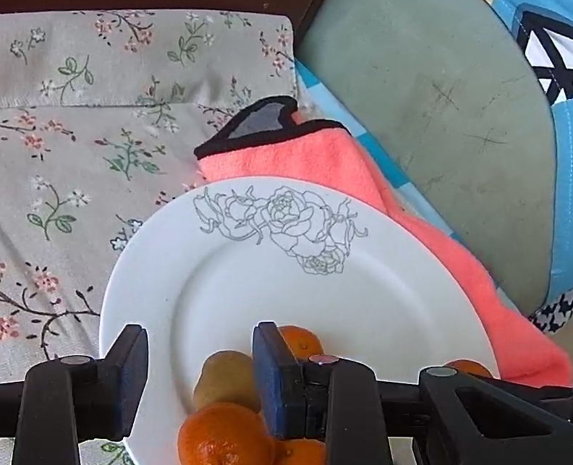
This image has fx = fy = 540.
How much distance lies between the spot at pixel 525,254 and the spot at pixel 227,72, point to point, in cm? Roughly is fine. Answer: roughly 26 centimeters
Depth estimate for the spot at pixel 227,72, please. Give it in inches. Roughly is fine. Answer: Estimated at 15 inches.
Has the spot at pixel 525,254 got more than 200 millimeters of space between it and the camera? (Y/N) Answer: Y
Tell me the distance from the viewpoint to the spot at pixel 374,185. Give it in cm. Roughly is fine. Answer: I'd estimate 32 centimeters.
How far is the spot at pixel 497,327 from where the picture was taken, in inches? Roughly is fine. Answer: The camera is 12 inches from the spot at pixel 497,327.
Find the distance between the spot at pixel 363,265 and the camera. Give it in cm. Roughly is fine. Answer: I'd say 29 centimeters.
